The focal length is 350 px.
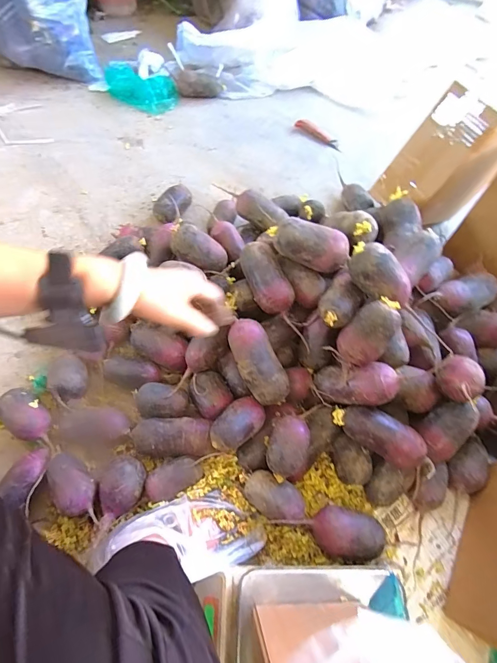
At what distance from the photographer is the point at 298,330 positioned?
630 mm

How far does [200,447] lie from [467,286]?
566mm

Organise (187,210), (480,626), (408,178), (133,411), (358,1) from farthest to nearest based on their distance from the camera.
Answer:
1. (358,1)
2. (187,210)
3. (408,178)
4. (133,411)
5. (480,626)

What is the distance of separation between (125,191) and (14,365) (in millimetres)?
497

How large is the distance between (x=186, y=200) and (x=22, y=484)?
0.671 metres

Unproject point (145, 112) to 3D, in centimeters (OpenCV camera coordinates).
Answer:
(-31.2, -66.5, 107.2)

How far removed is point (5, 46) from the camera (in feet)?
3.436

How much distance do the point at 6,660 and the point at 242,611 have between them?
0.358 meters

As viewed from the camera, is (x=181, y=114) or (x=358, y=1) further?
(x=358, y=1)

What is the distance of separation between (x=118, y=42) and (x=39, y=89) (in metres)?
0.337

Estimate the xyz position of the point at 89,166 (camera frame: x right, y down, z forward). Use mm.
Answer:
(-420, -435, 933)

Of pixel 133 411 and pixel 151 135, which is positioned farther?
pixel 151 135

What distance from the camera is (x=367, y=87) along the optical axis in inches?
43.97

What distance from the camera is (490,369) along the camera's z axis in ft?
2.132

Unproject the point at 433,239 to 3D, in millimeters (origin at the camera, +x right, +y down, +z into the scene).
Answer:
(318, -158, 605)

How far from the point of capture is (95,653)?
195 mm

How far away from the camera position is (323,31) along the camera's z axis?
1.107 metres

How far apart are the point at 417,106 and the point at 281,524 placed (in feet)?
4.263

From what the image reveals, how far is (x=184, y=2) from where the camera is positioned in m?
1.307

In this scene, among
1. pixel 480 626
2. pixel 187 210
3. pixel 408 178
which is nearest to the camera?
pixel 480 626

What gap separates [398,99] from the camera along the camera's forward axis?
113.7 centimetres

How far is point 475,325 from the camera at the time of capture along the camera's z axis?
0.675 meters

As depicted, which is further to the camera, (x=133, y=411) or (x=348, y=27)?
(x=348, y=27)
